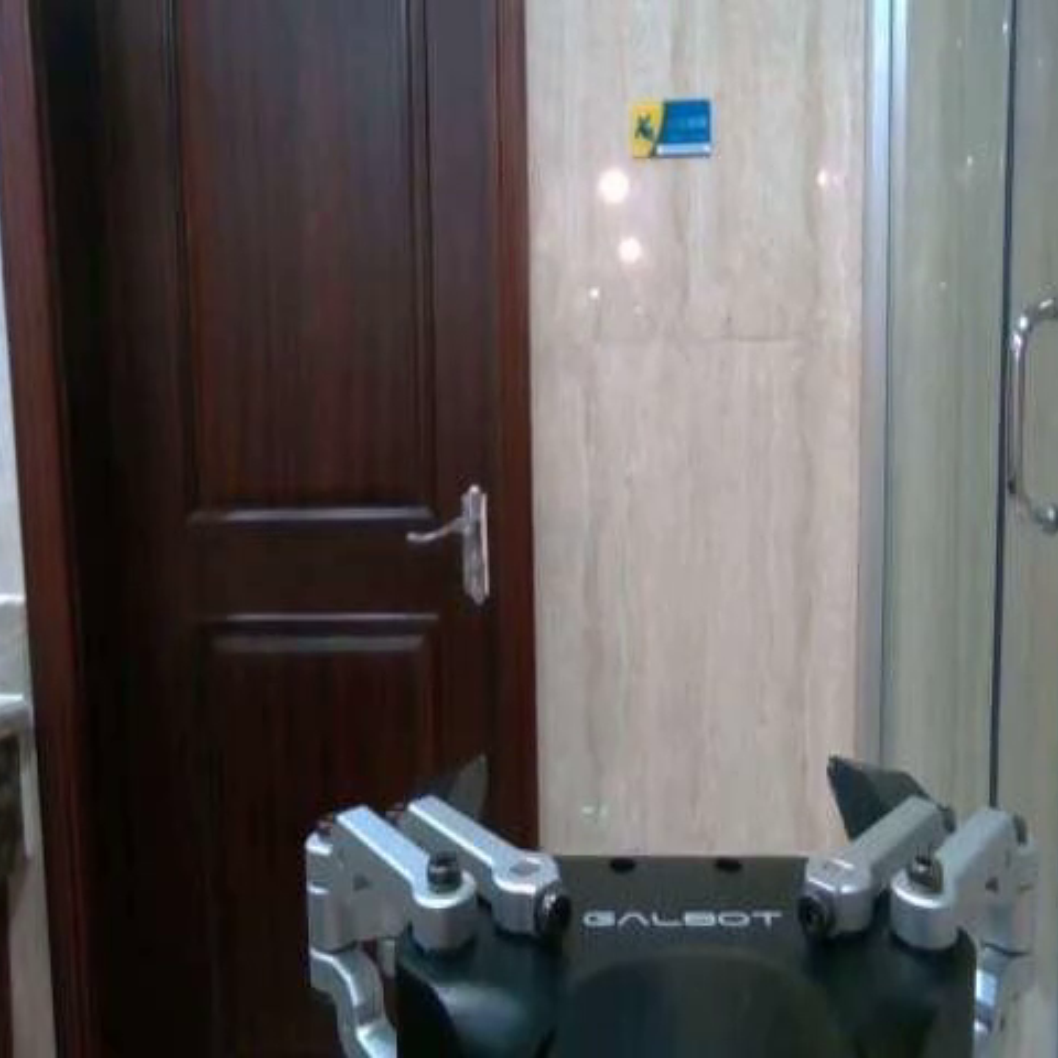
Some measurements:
The span of the blue-yellow sticker seen at [666, 126] along its longest direction is 4.7 inches.
